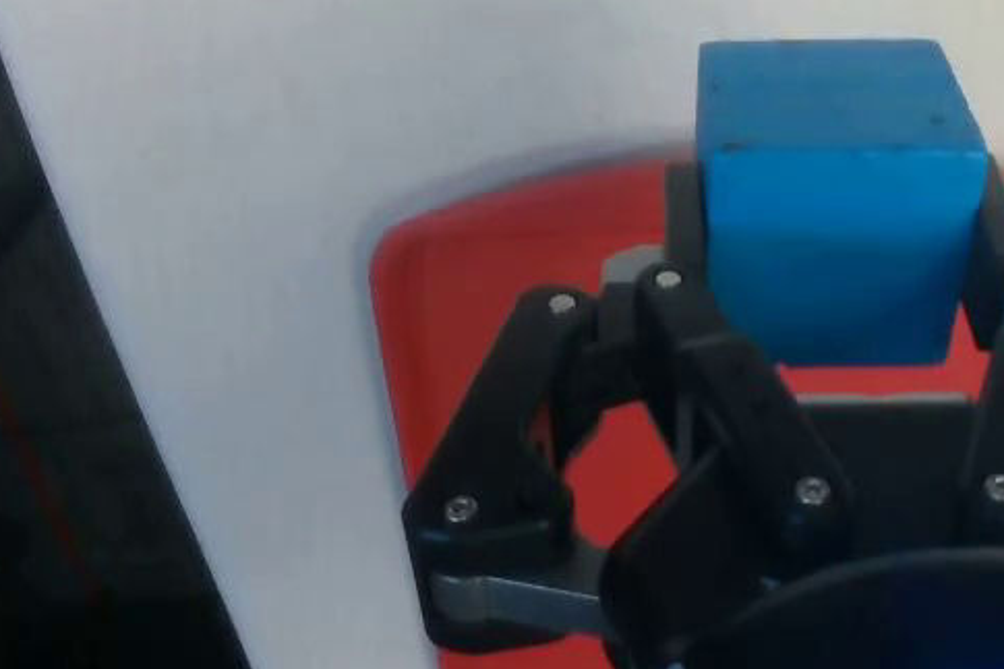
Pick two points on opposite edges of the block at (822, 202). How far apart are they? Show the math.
Real size ≈ 4.3 cm
Endpoints: (704, 202), (980, 202)
Size in pixels = 980 - 704 = 276 px
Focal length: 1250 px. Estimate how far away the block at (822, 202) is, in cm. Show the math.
Depth = focal length · real size / size in pixels = 1250 · 4.3 / 276 = 19.5 cm
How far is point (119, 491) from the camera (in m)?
1.530
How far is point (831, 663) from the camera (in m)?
0.113
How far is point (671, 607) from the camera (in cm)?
13.3
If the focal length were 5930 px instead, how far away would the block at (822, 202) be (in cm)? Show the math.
Depth = focal length · real size / size in pixels = 5930 · 4.3 / 276 = 92.4 cm
